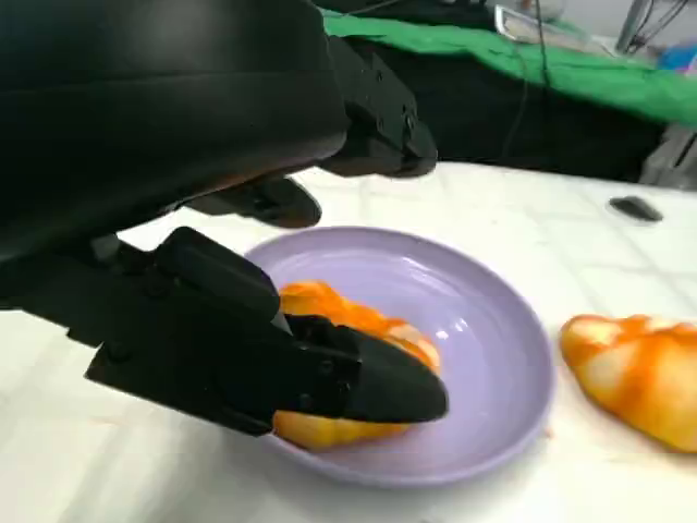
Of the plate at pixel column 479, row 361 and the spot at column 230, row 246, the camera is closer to the plate at pixel column 479, row 361.
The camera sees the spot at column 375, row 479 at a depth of 17.2 centimetres.
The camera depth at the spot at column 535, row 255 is 37.5 centimetres.
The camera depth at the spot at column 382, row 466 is 19.3 centimetres.
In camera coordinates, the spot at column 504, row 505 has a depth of 19.1 centimetres.
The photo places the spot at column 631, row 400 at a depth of 22.5 centimetres.
